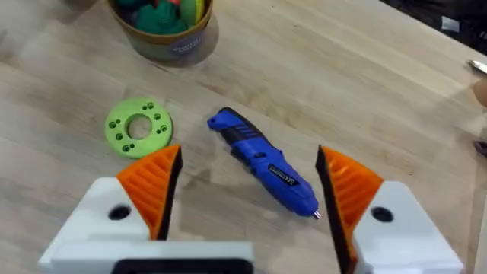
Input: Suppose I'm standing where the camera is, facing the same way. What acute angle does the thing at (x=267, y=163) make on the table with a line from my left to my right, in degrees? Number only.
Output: 45
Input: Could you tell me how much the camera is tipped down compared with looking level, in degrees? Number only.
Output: 77
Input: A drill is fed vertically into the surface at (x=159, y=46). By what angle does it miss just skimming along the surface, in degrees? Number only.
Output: 3
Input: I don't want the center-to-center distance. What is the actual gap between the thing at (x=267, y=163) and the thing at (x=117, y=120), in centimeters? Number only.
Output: 5.1
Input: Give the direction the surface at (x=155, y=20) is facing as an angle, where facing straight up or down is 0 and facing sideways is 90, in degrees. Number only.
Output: 37
